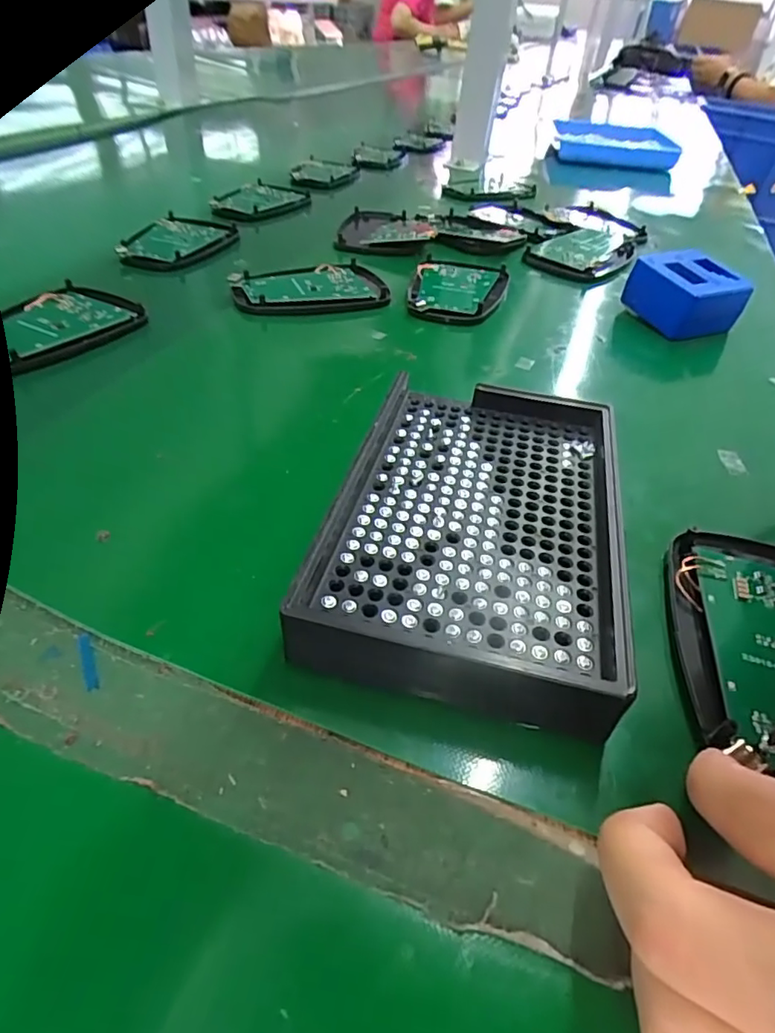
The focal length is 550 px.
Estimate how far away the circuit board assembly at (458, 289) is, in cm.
36.8
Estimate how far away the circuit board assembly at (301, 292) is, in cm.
35.5
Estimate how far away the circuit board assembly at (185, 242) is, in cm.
40.5
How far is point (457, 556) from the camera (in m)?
0.18
